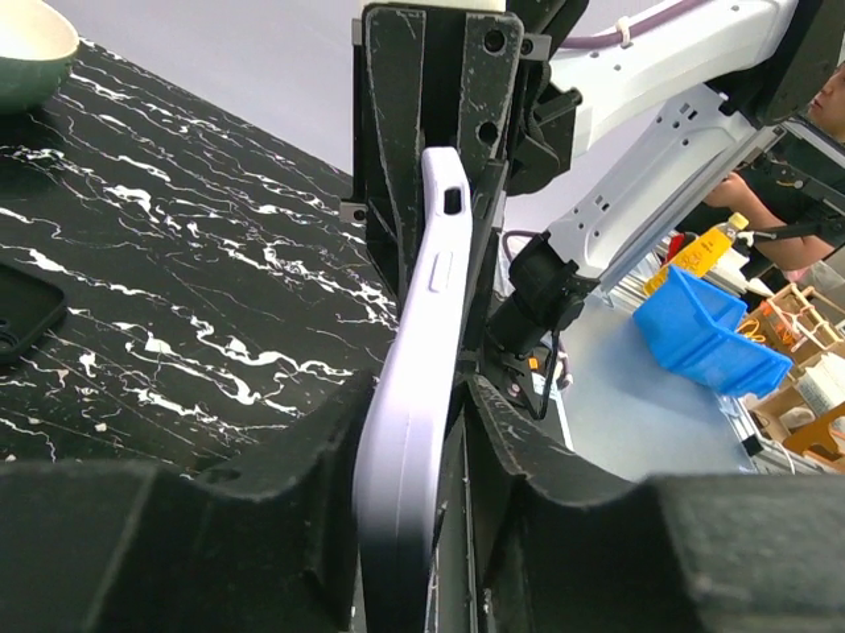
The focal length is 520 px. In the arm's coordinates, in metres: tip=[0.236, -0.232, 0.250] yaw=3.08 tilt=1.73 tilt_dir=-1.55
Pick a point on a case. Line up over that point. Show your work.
Case: at (423, 371)
Where the gripper would land: below the picture
Gap right in the picture ≈ -0.021 m
Gap up in the picture ≈ -0.040 m, ignoring height (the point only appears above the landing spot because of the viewpoint)
Picture right, in the arm's axes = (cos(yaw), sin(yaw)) = (cos(3.08), sin(3.08)) = (-0.998, 0.062)
Picture up, in the arm's axes = (-sin(yaw), cos(yaw)) = (-0.062, -0.998)
Move = gap right × picture right + gap up × picture up = -0.021 × (-0.998, 0.062) + (-0.040) × (-0.062, -0.998) = (0.023, 0.039) m
Goal = tip + move = (0.236, -0.232) + (0.023, 0.039) = (0.259, -0.193) m
Distance to move = √(0.023² + 0.039²) = 0.045 m
Lined up already (within 0.02 m)? 0.045 ≥ 0.02, so no
